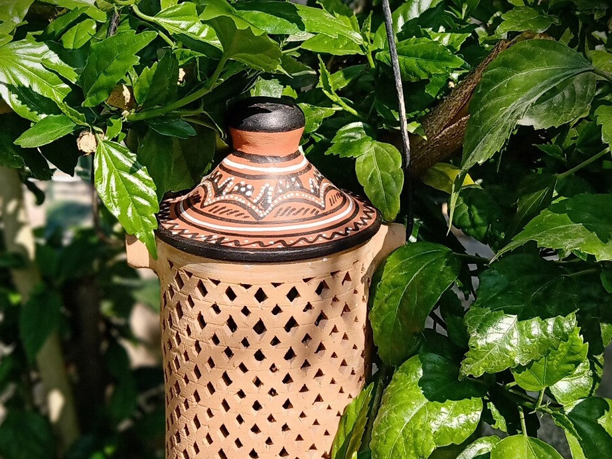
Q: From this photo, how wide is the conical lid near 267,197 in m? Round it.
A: 0.10 m
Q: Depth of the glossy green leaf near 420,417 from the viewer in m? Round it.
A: 0.61 m
